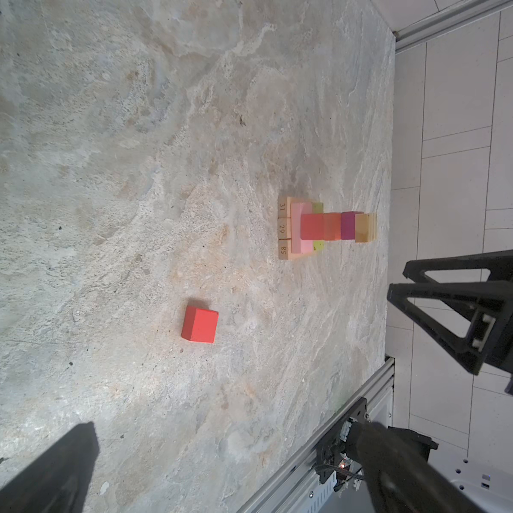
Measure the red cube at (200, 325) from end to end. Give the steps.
Real span ≈ 3.2 cm
Edge pixels: (184, 322), (216, 328)
Span in pixels = √((216 − 184)² + (328 − 322)²) = 33 px
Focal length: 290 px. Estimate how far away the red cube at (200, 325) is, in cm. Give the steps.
Distance = focal length × real span ÷ span in pixels = 290 × 3.2 ÷ 33 = 28.1 cm
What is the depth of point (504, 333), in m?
0.22
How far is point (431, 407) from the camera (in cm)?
72.8
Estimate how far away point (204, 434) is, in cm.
30.7
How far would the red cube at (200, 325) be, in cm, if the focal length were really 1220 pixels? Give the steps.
Distance = focal length × real span ÷ span in pixels = 1220 × 3.2 ÷ 33 = 118.3 cm
